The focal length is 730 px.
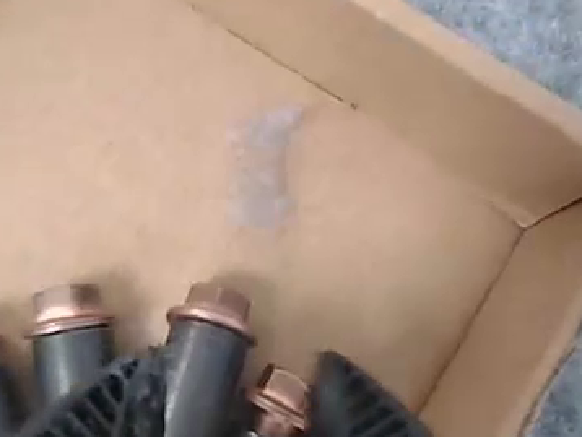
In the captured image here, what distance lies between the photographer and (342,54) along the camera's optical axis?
18.5cm

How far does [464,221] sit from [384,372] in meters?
0.047

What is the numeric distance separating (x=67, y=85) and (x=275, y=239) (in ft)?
0.229

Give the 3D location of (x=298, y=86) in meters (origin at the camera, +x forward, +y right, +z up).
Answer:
(0.204, 0.002, 0.036)

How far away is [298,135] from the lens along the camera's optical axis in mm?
201

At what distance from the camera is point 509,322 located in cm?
18.0

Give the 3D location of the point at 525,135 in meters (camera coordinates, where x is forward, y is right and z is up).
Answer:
(0.175, 0.054, 0.019)

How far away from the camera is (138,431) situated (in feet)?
0.384

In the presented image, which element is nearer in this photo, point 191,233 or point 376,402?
point 376,402

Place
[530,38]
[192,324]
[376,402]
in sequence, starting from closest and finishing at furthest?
[376,402] < [192,324] < [530,38]

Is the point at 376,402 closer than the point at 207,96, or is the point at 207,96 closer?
the point at 376,402

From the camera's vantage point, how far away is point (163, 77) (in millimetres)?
200

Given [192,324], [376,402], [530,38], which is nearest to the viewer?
[376,402]

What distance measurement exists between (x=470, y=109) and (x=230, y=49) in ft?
0.223

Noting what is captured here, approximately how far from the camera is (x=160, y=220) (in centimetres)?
19.1

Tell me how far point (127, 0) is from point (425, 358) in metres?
0.126

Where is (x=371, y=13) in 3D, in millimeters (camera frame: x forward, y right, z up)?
(166, 18, 45)

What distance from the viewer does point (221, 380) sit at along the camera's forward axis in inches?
6.49

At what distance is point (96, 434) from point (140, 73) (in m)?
0.117

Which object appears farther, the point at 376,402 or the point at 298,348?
the point at 298,348

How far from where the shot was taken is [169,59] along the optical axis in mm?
201

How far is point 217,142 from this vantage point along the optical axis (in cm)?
19.7

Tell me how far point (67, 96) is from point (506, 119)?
0.112 m
